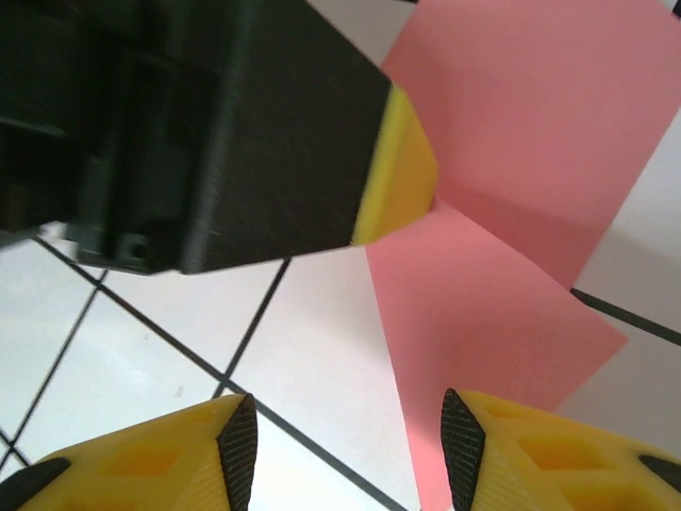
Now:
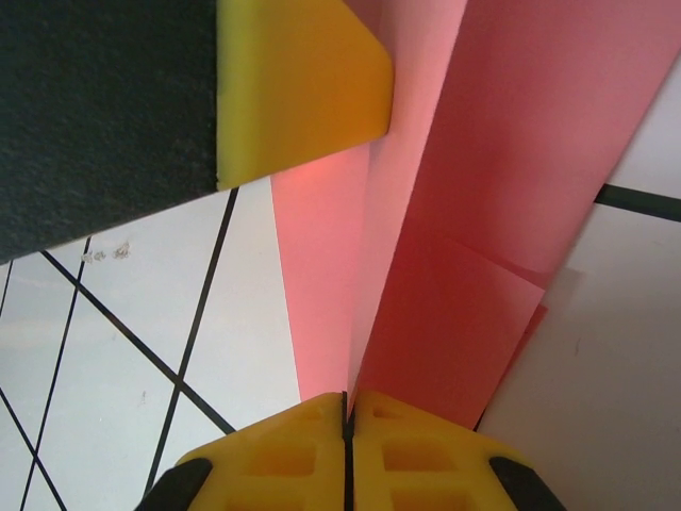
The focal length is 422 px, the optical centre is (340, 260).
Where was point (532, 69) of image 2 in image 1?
[530, 217]
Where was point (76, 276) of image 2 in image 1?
[97, 278]
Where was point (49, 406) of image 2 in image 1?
[41, 397]
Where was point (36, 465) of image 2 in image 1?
[14, 454]
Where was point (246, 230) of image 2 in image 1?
[308, 270]
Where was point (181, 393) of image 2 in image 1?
[226, 389]
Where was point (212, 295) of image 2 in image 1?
[268, 314]
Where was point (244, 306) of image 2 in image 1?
[300, 326]
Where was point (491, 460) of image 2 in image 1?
on the gripper
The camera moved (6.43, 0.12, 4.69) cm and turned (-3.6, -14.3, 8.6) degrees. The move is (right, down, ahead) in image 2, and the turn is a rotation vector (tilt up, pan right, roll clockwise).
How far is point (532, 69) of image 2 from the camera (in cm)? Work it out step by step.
Same point in image 1: (530, 217)
Lens distortion: small
Corrected for the turn = (530, 217) rotated by (3.6, 14.3, -8.6) degrees = (666, 139)
Shift in x = 666 - 532 = 134 px
Pixels from centre = 666 - 340 = 326 px
Depth = (focal length × move right - pixels from centre × move ahead) / shift = (422 × 6.43 - 326 × 4.69) / 134 = (2713.46 - 1528.94) / 134 = 1184.52 / 134 = 8.8 cm
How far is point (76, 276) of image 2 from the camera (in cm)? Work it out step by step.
Same point in image 1: (97, 278)
Lens distortion: small
Corrected for the turn = (97, 278) rotated by (3.6, 14.3, -8.6) degrees = (225, 276)
Shift in x = 225 - 76 = 149 px
Pixels from centre = 225 - 340 = -115 px
Depth = (focal length × move right - pixels from centre × move ahead) / shift = (422 × 6.43 - (-115) × 4.69) / 149 = (2713.46 - (-539.35)) / 149 = 3252.81 / 149 = 21.8 cm
